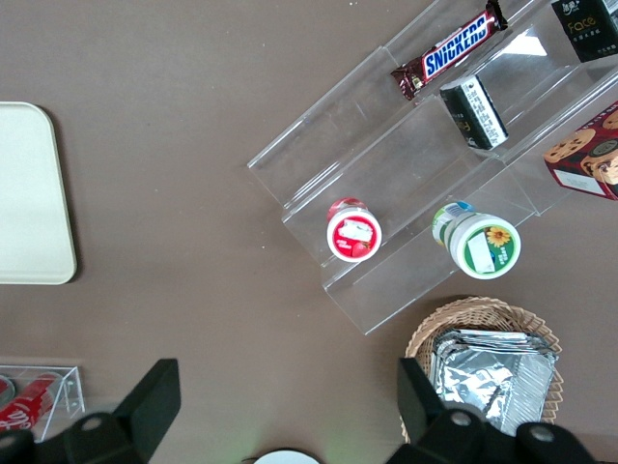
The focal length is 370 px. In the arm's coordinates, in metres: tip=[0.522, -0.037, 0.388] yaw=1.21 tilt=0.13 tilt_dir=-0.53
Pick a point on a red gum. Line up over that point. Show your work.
Red gum: at (353, 231)
Where the gripper would land: (311, 212)
Gap right in the image ≈ 0.044 m
Gap up in the image ≈ -0.004 m
Image right, in the arm's axes = (cos(yaw), sin(yaw)) = (cos(1.21), sin(1.21)) = (0.353, 0.936)
Image up, in the arm's axes = (-sin(yaw), cos(yaw)) = (-0.936, 0.353)
Move = gap right × image right + gap up × image up = 0.044 × (0.353, 0.936) + (-0.004) × (-0.936, 0.353) = (0.019, 0.040) m
Goal = tip + move = (0.522, -0.037) + (0.019, 0.040) = (0.541, 0.003) m
Length of the move = √(0.019² + 0.040²) = 0.044 m
Lined up before moving (within 0.02 m)? 0.044 ≥ 0.02, so no
